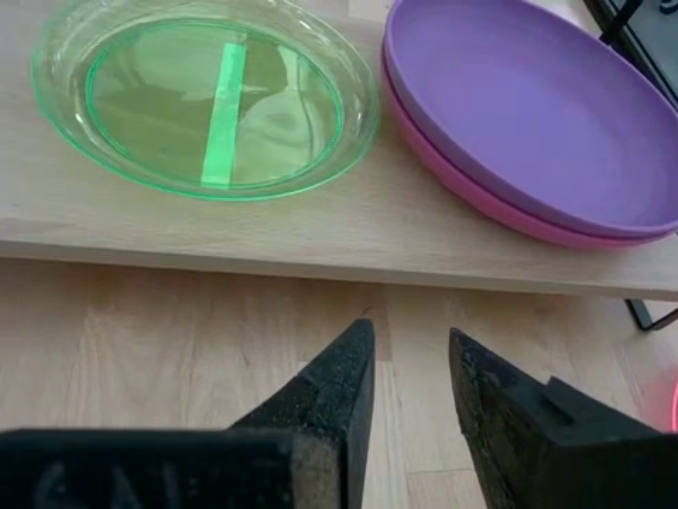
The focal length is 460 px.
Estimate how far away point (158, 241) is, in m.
0.176
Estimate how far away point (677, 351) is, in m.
0.278
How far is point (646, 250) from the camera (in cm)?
25.1
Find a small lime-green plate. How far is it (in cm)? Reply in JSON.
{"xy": [209, 94], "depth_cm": 22.5}
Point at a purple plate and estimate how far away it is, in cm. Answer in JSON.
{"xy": [530, 103], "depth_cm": 28.3}
